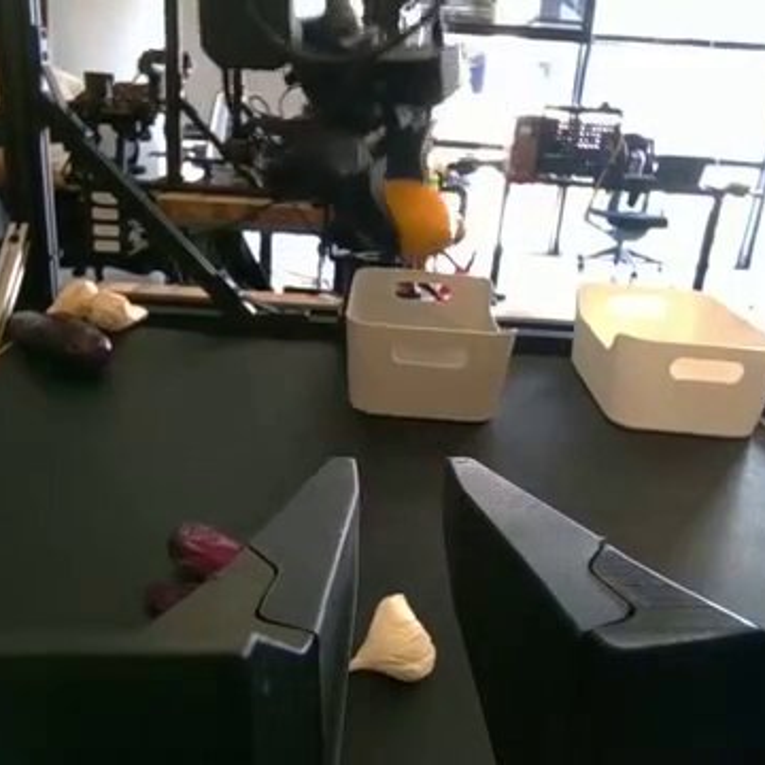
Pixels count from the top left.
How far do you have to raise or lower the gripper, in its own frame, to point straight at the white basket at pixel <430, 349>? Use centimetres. 11.0 centimetres down
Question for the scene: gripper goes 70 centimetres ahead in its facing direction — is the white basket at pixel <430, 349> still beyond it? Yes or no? No
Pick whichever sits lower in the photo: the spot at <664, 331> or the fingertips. The fingertips
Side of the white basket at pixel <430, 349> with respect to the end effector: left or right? Right
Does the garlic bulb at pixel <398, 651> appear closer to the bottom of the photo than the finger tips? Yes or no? Yes
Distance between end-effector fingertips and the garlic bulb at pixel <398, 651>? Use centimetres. Approx. 21.4 centimetres
